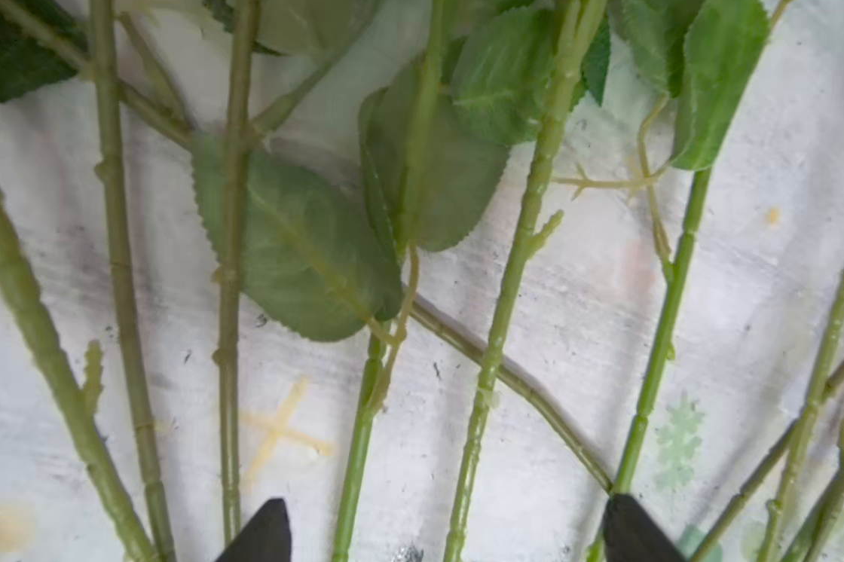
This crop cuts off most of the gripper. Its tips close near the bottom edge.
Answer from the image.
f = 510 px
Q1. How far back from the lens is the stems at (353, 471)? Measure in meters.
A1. 0.143 meters

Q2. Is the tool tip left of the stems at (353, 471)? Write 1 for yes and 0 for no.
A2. 0

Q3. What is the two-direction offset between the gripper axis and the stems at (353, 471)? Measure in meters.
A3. 0.028 meters to the left; 0.031 meters down

